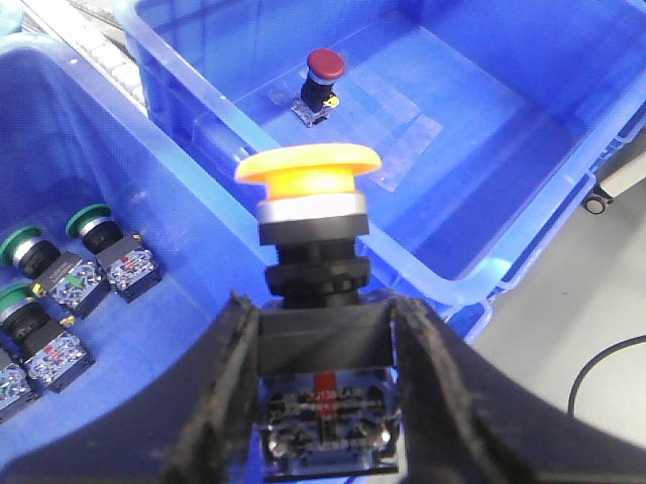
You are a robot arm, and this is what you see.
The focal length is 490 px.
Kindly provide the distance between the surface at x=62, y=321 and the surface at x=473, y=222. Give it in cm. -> roughly 38.7 cm
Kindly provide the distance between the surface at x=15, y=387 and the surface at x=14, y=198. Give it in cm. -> roughly 14.8 cm
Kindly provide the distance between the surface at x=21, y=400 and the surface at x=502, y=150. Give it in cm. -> roughly 51.9 cm
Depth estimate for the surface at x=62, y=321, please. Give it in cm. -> roughly 36.6 cm
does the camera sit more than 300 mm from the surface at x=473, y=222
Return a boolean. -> true
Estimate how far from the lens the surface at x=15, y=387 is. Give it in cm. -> roughly 33.1 cm
